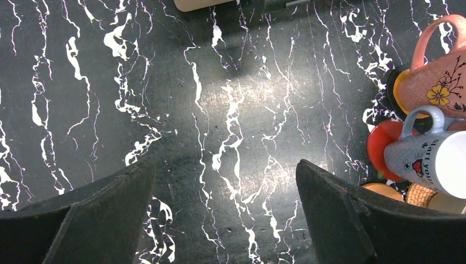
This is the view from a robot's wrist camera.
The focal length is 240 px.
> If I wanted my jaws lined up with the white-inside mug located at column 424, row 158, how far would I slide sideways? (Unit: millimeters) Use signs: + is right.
208
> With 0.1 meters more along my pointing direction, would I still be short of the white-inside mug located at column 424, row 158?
No
